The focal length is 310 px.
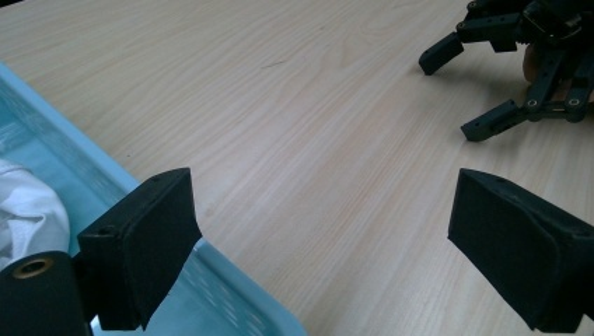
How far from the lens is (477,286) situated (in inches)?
7.26

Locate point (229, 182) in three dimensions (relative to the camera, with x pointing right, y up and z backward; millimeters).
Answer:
(-49, -10, -219)

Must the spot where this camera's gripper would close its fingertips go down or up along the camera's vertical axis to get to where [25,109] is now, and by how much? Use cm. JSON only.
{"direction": "up", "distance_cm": 3.9}

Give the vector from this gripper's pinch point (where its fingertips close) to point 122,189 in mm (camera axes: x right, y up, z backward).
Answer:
(-77, -1, -3)

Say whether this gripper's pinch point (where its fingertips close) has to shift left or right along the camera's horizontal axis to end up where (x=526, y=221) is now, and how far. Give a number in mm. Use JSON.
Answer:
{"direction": "right", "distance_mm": 42}

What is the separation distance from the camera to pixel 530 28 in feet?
0.787

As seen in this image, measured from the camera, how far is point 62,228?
0.166 meters

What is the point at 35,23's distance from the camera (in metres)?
0.330

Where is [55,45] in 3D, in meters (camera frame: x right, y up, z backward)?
(-0.247, 0.125, -0.308)

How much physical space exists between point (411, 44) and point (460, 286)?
269 mm

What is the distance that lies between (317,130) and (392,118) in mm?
71

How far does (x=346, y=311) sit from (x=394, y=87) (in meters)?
0.214

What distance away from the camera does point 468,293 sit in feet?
0.595

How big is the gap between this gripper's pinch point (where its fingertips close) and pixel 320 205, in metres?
0.101

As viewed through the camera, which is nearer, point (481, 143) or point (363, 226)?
point (363, 226)

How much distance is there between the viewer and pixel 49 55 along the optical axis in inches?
11.72

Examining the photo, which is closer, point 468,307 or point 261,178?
point 468,307

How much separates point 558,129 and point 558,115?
78 mm

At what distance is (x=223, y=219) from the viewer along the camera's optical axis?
0.202m

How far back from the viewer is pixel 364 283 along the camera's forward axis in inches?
7.16

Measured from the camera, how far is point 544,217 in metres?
0.065

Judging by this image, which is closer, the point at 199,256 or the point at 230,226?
the point at 199,256

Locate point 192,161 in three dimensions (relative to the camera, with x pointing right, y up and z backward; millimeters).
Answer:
(-78, 5, -228)

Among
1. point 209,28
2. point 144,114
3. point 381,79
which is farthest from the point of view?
point 209,28

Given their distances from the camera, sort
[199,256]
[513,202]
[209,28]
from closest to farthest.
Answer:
[513,202]
[199,256]
[209,28]

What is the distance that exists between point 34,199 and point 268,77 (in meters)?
0.202

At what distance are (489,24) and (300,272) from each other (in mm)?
261
